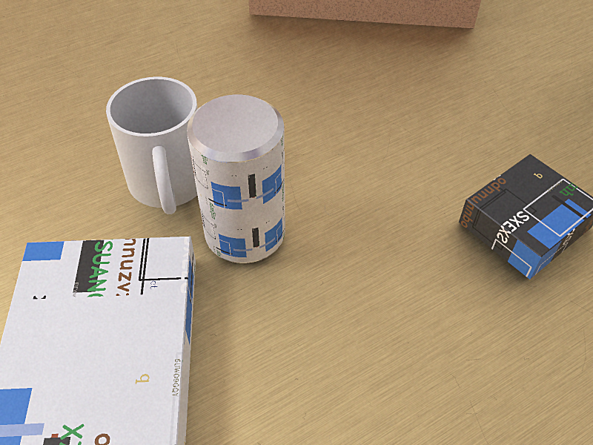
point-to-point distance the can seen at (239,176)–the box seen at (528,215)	23.4 cm
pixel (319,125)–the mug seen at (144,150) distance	18.5 cm
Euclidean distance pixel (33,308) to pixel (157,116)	19.6 cm
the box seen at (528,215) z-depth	50.2 cm
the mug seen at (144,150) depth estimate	49.1 cm
